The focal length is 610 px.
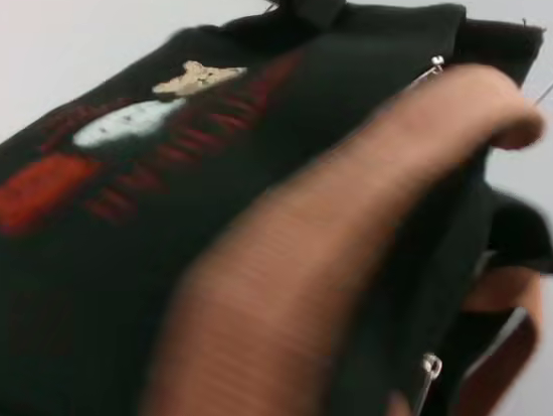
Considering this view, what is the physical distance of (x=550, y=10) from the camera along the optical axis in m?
0.614

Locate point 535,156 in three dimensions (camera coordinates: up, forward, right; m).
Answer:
(0.049, 0.589, 0.247)

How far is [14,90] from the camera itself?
2.449ft

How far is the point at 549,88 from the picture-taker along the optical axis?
0.597m

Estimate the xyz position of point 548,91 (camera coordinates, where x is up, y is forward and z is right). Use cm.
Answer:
(11.3, 59.6, 26.3)

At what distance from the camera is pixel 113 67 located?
0.789 metres

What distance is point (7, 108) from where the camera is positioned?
0.754m

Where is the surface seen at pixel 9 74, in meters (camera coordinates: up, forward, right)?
(0.160, 0.733, -0.319)

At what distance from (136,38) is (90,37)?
5.7cm

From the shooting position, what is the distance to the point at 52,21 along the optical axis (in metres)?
0.724

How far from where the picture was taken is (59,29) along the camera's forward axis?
0.733 metres

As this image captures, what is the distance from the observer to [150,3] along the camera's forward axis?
2.520 feet

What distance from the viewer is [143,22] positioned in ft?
2.550
